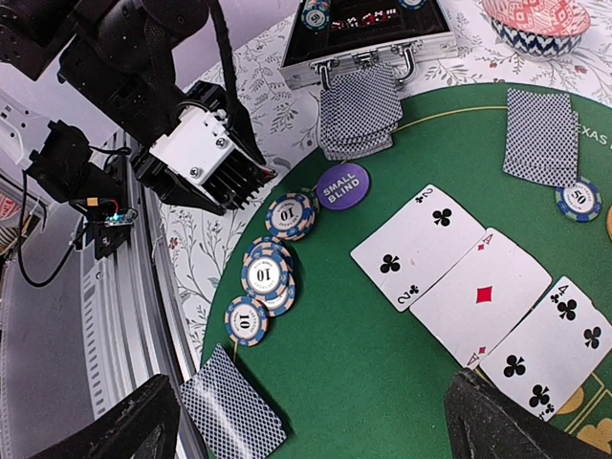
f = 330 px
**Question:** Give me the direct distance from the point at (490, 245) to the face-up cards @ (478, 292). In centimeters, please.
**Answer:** 3.5

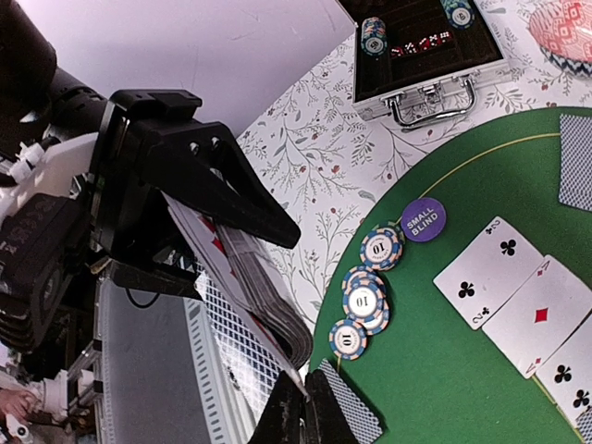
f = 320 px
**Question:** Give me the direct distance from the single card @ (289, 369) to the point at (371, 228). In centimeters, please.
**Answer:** 25.2

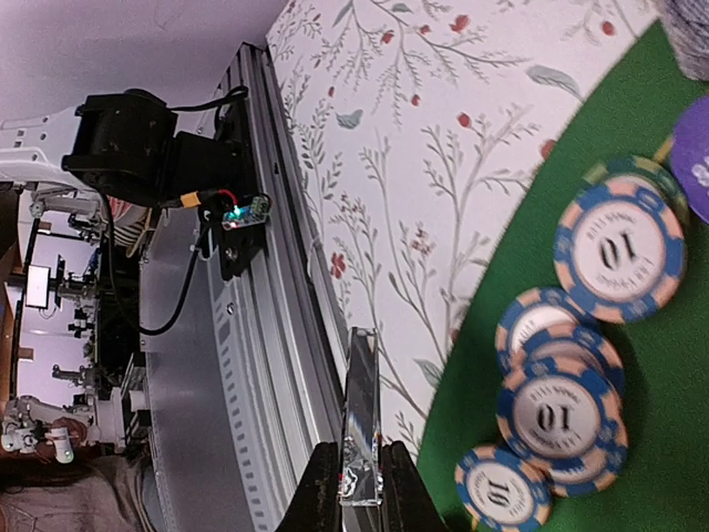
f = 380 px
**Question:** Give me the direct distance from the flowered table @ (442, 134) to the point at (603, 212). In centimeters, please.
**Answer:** 9.2

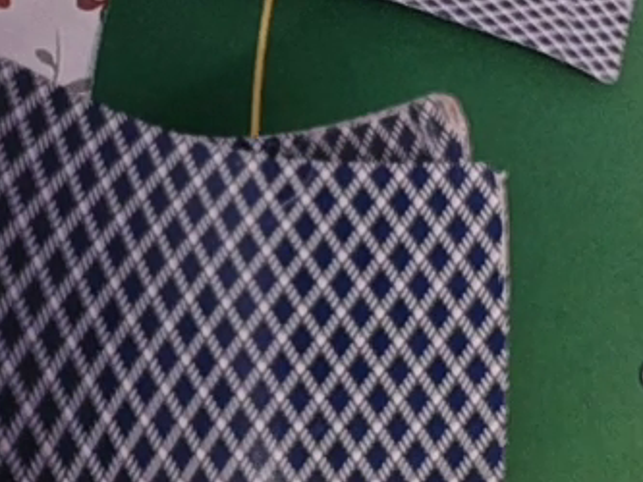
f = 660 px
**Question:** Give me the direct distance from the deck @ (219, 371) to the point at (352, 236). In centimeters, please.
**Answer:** 2.0

